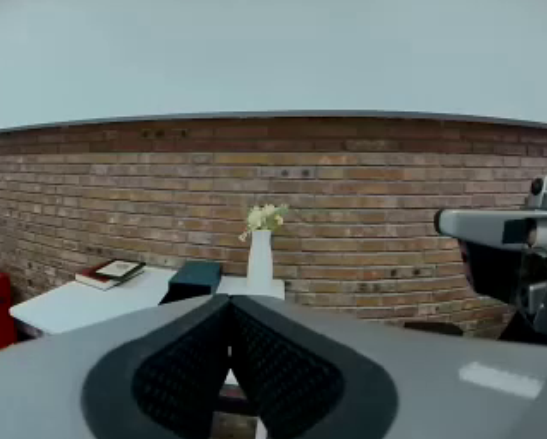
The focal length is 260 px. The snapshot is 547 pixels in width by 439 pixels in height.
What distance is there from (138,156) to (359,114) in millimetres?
980

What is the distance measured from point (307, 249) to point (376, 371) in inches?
41.69

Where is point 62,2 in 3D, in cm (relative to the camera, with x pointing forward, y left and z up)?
(80.4, 112.3, 116.8)

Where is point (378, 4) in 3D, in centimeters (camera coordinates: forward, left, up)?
(79.2, -45.2, 80.7)

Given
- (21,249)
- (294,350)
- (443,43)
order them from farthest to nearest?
(21,249) > (443,43) > (294,350)

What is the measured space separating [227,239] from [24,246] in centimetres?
129.3

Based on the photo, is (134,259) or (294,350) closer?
(294,350)

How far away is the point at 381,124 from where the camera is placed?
1030 millimetres

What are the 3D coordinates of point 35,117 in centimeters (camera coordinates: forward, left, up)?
(90.8, 120.9, 48.5)

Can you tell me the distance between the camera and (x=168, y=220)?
3.624 feet

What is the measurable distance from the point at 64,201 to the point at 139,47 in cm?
90.8

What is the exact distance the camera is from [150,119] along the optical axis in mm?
959

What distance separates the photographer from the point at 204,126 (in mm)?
1045

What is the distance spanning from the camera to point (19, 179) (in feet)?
3.612

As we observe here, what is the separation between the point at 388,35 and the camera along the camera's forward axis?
819 millimetres

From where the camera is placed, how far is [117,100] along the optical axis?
0.894 metres

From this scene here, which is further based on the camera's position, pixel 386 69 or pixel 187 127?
pixel 187 127

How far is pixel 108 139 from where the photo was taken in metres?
1.060

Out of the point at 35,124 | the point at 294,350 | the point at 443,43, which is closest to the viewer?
the point at 294,350

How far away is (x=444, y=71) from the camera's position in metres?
0.840

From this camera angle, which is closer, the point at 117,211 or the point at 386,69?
the point at 386,69

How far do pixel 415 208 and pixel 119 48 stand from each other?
58.20 inches

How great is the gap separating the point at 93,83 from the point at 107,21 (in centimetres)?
32.9
